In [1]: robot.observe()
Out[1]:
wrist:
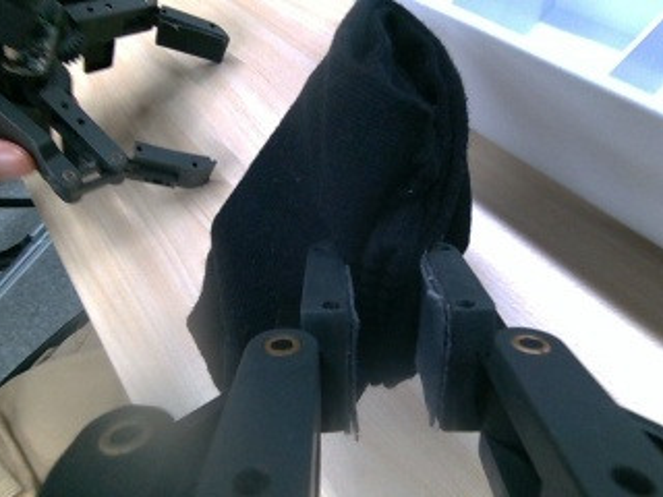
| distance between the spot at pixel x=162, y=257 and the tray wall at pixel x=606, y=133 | 8.6 inches |
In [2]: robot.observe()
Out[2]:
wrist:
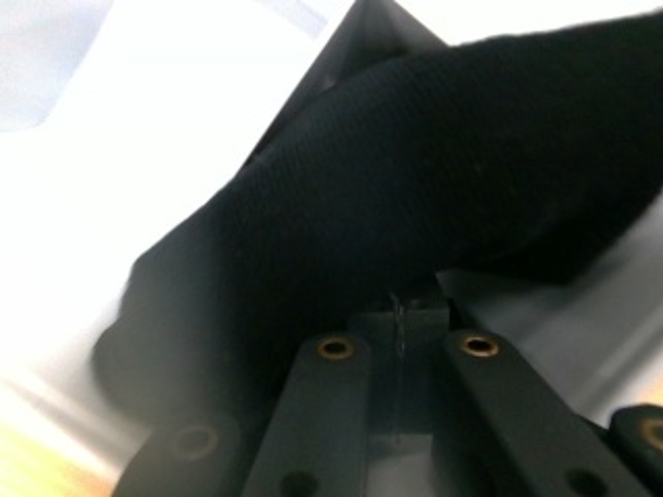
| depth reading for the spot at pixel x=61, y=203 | 5.4 inches |
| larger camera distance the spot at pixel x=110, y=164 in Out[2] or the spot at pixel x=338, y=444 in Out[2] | the spot at pixel x=110, y=164 in Out[2] |
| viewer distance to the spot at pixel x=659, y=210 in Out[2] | 5.1 inches |
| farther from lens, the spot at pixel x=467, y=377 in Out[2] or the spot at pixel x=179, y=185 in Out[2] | the spot at pixel x=179, y=185 in Out[2] |
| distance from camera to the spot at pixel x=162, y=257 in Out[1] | 10.0 inches |
